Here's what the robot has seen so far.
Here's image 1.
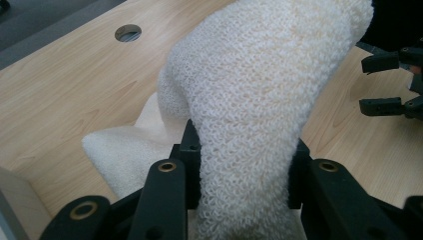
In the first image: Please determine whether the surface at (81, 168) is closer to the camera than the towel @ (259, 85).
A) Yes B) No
B)

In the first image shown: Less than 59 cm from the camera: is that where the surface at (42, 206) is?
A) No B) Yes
B)

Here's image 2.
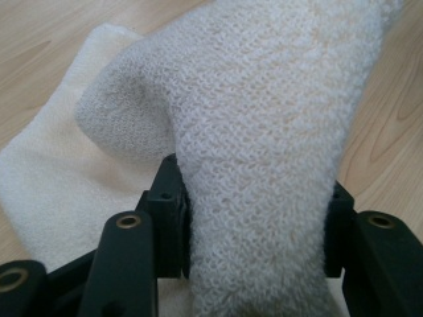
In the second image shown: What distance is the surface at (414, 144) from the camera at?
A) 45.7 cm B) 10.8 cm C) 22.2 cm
C)

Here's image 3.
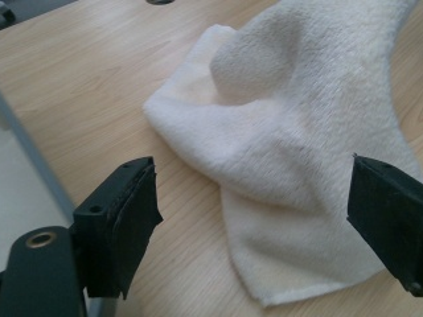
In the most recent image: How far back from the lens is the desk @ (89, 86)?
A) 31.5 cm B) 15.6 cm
A)

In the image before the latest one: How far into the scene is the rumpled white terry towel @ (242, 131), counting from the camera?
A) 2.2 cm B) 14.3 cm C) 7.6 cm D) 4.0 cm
C)

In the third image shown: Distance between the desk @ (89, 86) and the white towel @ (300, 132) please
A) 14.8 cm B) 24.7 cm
B)

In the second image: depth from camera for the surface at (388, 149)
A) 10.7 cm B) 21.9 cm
B)

